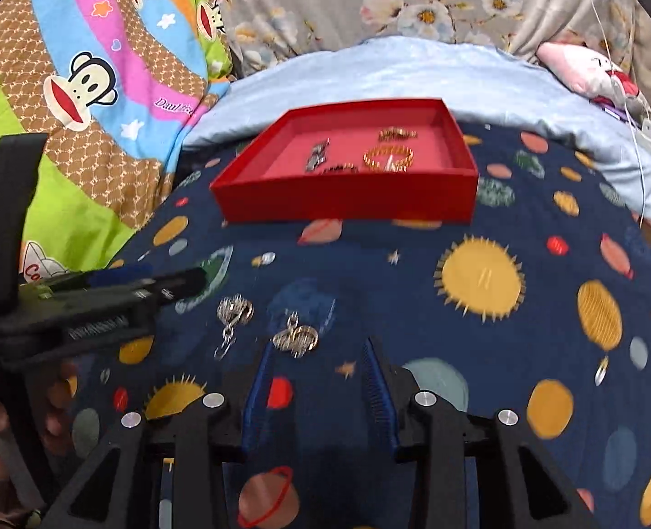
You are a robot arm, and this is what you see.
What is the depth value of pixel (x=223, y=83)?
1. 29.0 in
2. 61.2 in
1. 29.0 in
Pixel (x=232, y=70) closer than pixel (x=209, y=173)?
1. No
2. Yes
1. No
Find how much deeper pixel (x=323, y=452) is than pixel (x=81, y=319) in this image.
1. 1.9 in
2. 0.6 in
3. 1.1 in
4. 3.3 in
1. 1.9 in
